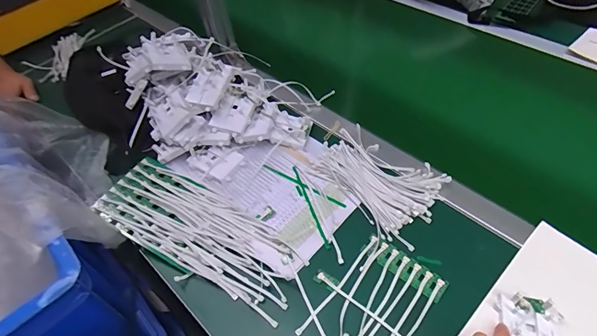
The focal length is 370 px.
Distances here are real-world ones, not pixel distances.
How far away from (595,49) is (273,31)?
2.264 feet

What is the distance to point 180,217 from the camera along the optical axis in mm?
531

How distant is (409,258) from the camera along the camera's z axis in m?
0.477

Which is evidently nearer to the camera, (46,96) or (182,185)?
(182,185)

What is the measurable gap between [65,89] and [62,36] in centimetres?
20.3

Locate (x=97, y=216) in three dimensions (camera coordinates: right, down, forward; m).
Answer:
(-0.271, 0.066, 0.497)

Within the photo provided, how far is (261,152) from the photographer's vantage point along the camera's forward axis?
610 millimetres

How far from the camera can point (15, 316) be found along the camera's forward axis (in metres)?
0.351

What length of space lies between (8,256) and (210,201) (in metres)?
0.237

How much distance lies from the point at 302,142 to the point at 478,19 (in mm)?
502

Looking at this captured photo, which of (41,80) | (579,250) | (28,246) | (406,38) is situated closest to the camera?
(28,246)

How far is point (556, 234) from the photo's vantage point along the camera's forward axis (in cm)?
47.1

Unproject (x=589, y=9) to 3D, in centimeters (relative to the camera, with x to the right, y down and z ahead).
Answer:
(61.0, -33.3, 76.4)

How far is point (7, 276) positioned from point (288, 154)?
1.264ft

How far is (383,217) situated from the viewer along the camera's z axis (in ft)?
1.675

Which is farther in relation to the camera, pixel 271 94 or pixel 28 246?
pixel 271 94

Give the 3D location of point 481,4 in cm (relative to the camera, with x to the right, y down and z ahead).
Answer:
(39.8, -35.5, 79.3)

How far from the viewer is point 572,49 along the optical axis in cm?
70.5

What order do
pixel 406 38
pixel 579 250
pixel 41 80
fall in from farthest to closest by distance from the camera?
pixel 406 38 > pixel 41 80 > pixel 579 250

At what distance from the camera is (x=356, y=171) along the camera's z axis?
1.823ft

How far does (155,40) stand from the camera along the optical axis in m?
0.609

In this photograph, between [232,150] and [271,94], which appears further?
[271,94]

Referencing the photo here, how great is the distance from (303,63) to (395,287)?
2.335ft
